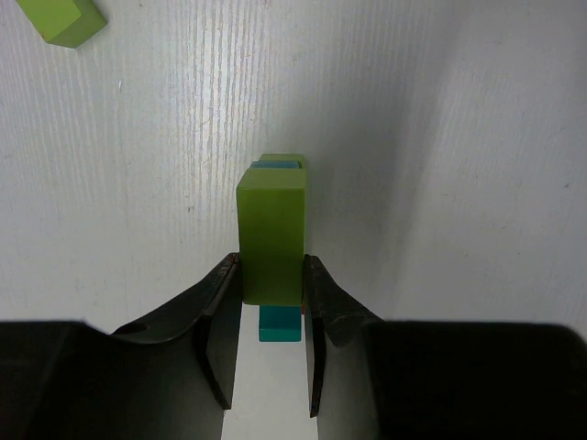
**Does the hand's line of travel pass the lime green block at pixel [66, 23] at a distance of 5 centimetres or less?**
no

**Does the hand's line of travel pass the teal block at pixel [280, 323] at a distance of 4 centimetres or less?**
no

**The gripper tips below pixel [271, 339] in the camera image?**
no

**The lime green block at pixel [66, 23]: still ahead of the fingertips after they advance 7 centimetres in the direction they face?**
yes

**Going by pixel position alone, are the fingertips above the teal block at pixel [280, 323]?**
yes

